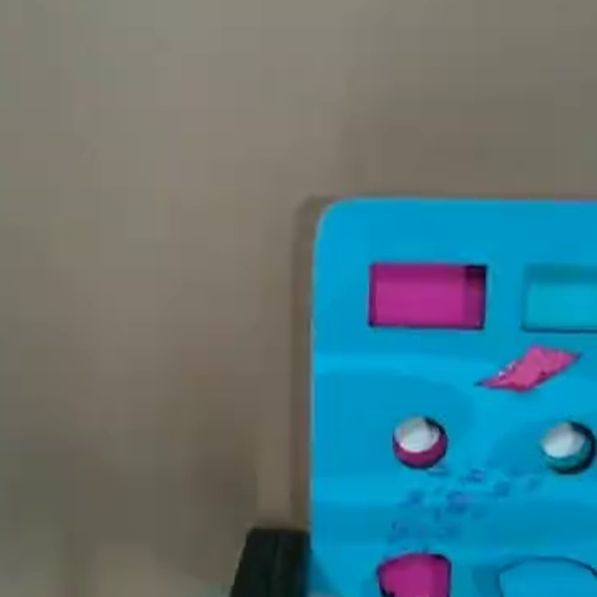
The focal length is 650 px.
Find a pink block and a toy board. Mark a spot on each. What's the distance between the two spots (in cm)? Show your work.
Pink block: pixel (411, 295), depth ≈ 13.6 cm
Toy board: pixel (577, 403), depth ≈ 13.6 cm
Gap across the image ≈ 4.2 cm
Depth gap = 13.6 - 13.6 = 0.0 cm
Total distance = √(gap across the image² + depth gap²) = √(4.2² + 0.0²) = 4.2 cm
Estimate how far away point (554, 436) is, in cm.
13.9
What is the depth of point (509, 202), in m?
0.129
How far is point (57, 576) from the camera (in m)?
0.164
